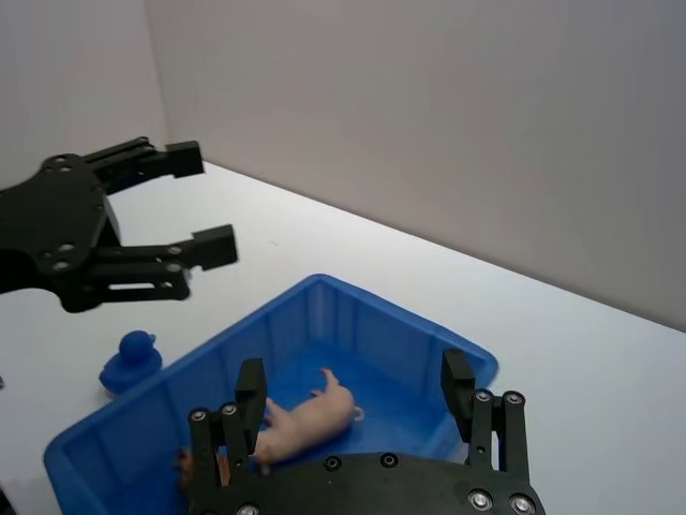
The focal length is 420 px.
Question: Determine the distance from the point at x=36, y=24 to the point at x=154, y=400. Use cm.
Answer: 67.1 cm

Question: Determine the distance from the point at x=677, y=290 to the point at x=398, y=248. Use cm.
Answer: 30.1 cm

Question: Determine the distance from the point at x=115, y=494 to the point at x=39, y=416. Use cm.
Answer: 12.2 cm

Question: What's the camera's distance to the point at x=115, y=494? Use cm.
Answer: 27.6 cm

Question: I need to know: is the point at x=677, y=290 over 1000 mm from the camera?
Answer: no

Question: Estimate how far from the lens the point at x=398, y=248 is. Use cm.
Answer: 55.9 cm

